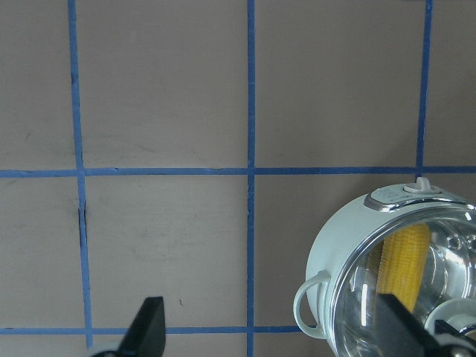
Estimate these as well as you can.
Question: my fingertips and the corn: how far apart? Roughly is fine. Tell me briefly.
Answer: Roughly 12 inches.

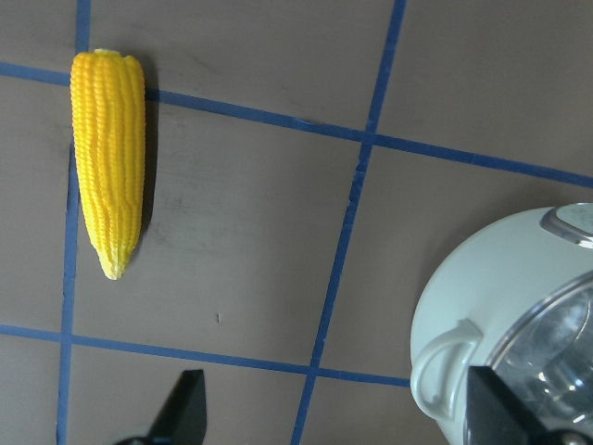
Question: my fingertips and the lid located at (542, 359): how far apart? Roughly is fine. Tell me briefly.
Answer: Roughly 13 inches.

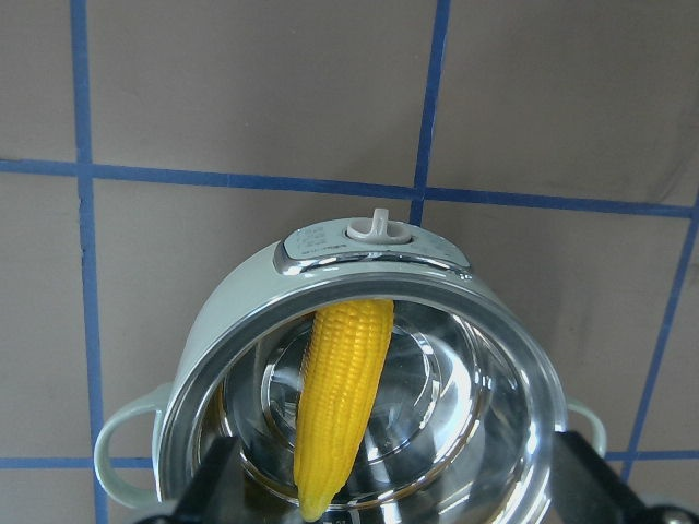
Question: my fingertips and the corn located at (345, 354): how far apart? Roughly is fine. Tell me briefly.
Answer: Roughly 6 inches.

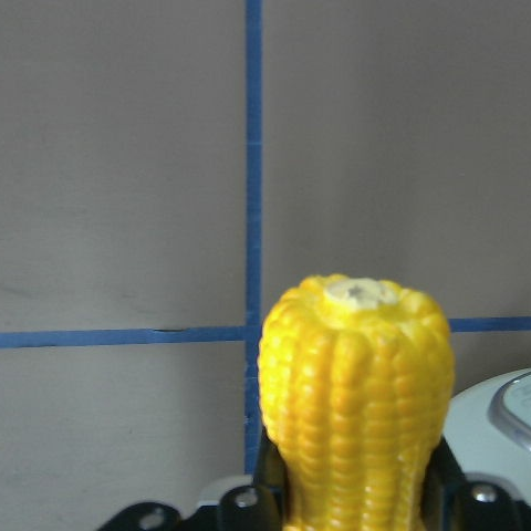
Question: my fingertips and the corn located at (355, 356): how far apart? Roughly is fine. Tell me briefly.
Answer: Roughly 2 inches.

